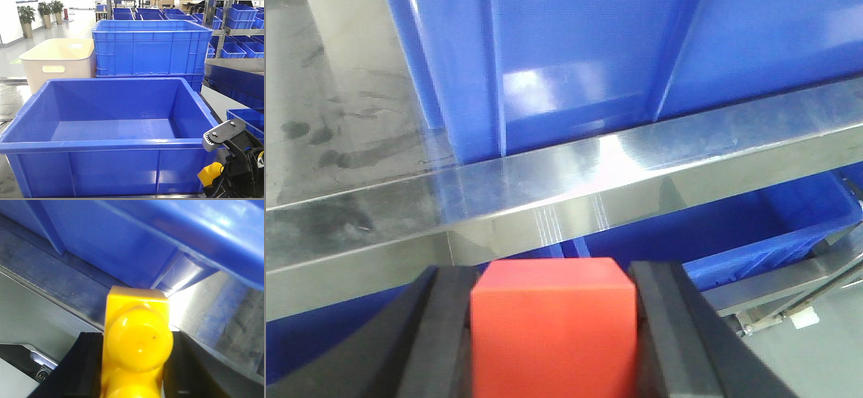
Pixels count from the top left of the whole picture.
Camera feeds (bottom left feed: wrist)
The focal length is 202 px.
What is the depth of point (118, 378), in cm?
8.7
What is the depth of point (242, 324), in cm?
24.0
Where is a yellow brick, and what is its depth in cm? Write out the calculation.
Pixel: (138, 340)
Opposite edges: (103, 341), (172, 346)
Apparent span = √((172 − 103)² + (346 − 341)²) = 69 px
True span ≈ 3.0 cm
Distance from the camera = focal length × true span / apparent span = 202 × 3.0 / 69 = 8.8 cm
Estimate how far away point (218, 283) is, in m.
0.25
